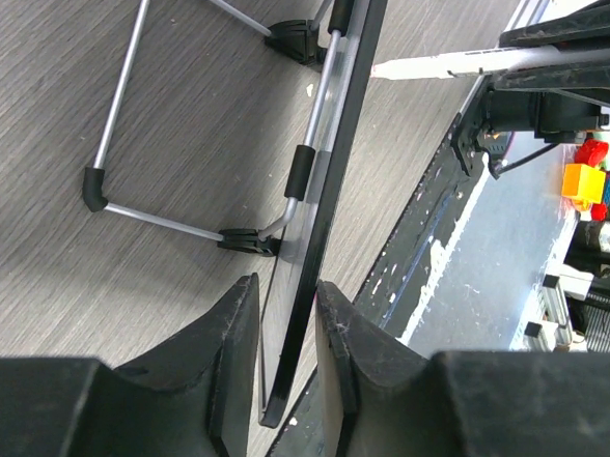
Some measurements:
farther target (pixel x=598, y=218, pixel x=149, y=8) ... Pixel x=598, y=218.
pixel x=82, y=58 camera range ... 24.7 centimetres.
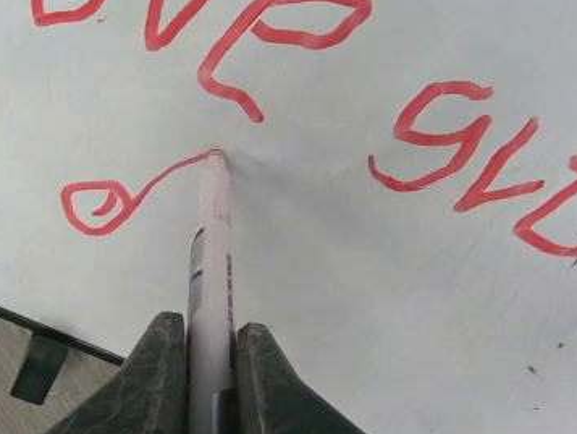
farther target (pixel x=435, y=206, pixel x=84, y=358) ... Pixel x=84, y=358.
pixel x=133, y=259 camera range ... 22.1 centimetres.
